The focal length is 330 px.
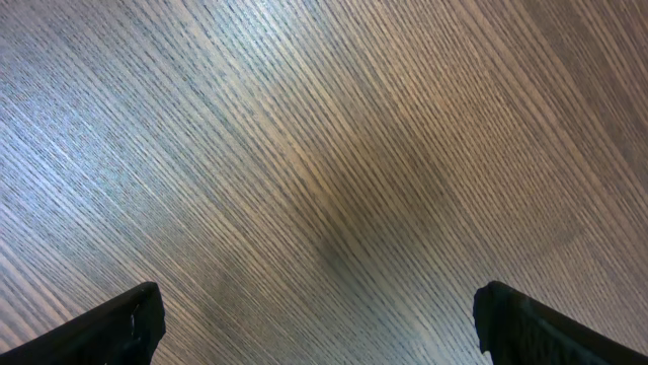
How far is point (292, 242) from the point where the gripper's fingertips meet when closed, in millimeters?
59

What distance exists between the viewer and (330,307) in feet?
0.523

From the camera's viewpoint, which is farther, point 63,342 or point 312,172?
point 312,172

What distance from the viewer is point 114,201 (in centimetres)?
14.5

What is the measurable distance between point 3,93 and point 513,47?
212 mm

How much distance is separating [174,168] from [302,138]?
0.188ft

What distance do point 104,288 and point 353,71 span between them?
0.497 feet

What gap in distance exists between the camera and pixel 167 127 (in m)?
0.139

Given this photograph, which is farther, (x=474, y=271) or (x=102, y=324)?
(x=474, y=271)

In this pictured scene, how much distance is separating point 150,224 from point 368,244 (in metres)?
0.100

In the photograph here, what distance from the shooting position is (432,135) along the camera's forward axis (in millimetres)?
143

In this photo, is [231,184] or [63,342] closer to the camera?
[63,342]

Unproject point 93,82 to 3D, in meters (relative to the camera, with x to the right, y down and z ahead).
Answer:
(-0.096, -0.042, 0.134)

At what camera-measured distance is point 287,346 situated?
16.3 centimetres

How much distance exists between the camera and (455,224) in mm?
152

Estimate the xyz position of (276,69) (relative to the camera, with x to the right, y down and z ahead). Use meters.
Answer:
(-0.020, -0.047, 0.136)

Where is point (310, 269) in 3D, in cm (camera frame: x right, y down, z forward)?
(-0.7, 4.0, 15.5)

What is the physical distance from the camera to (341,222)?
0.494 ft

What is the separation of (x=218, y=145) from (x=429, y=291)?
0.394ft

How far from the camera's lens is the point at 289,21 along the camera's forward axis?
0.433 feet

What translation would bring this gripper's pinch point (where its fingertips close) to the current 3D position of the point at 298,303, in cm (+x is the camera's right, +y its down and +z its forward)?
(-1.3, 2.4, 6.3)

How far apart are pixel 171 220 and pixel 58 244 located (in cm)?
5.4

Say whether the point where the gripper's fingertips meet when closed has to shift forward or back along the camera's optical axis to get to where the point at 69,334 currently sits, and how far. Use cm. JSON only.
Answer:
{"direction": "back", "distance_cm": 3.2}

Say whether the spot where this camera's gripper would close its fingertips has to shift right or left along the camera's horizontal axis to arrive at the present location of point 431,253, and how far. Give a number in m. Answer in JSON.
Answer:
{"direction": "right", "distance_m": 0.051}

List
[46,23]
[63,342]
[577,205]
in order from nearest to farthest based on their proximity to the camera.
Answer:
[63,342], [46,23], [577,205]

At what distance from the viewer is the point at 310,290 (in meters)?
0.157

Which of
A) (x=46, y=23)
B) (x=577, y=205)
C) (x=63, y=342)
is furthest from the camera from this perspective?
(x=577, y=205)
